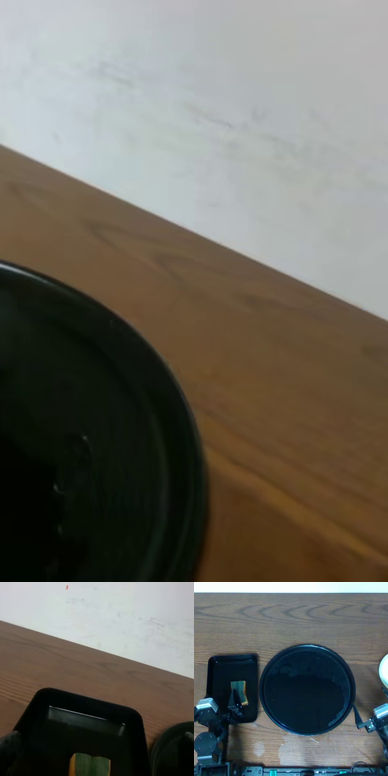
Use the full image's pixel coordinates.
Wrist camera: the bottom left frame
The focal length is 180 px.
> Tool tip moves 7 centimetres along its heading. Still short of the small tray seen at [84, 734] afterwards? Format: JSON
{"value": true}
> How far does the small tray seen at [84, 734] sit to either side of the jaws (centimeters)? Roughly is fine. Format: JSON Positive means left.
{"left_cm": 3}
